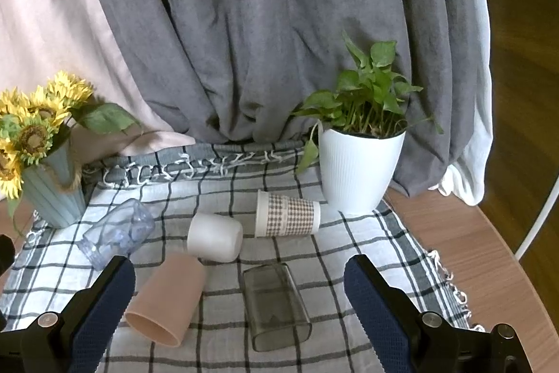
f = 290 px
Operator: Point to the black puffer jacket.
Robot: black puffer jacket not found
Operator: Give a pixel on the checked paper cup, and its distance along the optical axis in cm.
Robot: (286,219), 41.6 cm
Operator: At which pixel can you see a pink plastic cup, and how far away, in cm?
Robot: (165,300), 30.3 cm
